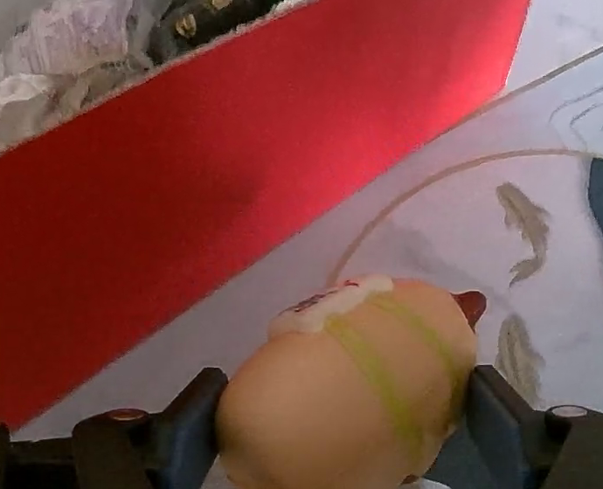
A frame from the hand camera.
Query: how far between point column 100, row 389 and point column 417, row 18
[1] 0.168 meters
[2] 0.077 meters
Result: [1] 0.168 meters
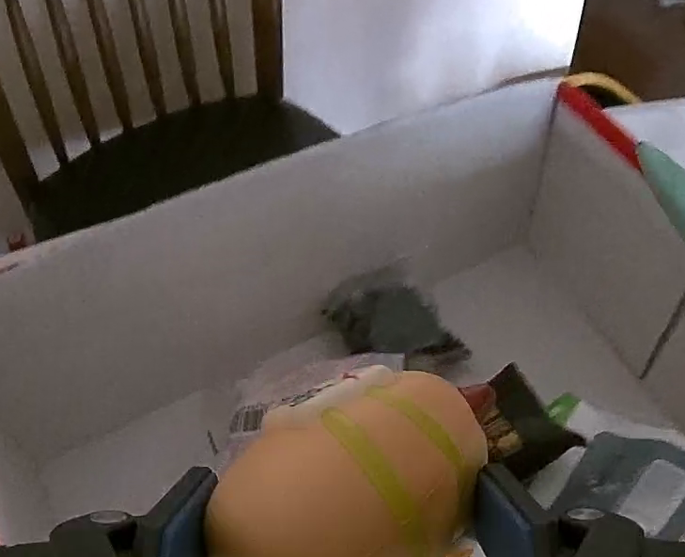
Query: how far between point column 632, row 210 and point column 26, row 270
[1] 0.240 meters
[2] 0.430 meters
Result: [1] 0.240 meters
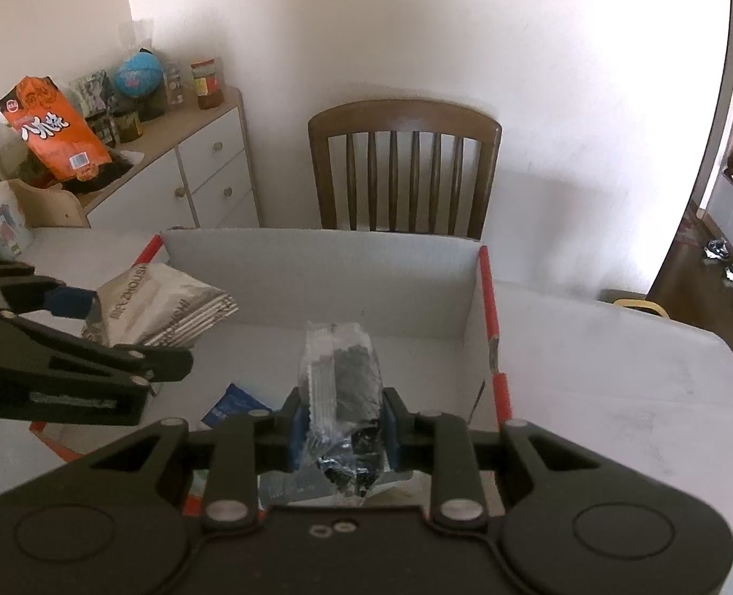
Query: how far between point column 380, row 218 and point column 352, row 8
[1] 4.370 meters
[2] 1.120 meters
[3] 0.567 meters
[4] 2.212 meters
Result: [3] 0.567 meters
